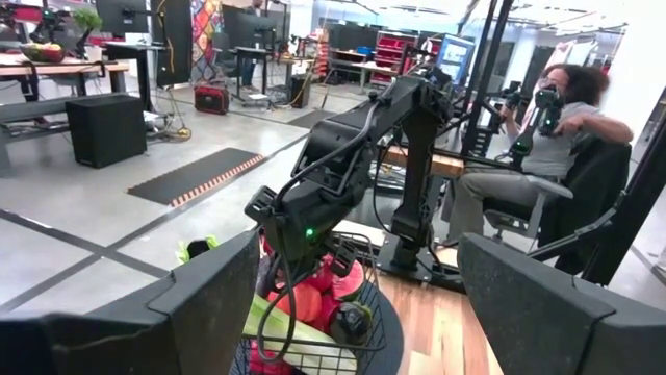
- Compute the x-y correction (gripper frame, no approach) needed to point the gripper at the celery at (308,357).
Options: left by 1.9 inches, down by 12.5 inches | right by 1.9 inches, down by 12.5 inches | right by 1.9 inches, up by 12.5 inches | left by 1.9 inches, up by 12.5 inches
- left by 1.9 inches, down by 12.5 inches
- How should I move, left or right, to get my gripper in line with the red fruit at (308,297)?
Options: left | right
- left
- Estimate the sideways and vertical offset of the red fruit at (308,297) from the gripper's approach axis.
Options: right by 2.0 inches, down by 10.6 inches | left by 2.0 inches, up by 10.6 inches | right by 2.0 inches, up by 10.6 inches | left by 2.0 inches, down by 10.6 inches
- left by 2.0 inches, down by 10.6 inches
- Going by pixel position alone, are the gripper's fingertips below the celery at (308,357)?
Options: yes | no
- no
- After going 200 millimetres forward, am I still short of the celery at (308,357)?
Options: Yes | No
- Yes
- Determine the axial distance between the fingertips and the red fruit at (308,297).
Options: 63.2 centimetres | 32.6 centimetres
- 32.6 centimetres
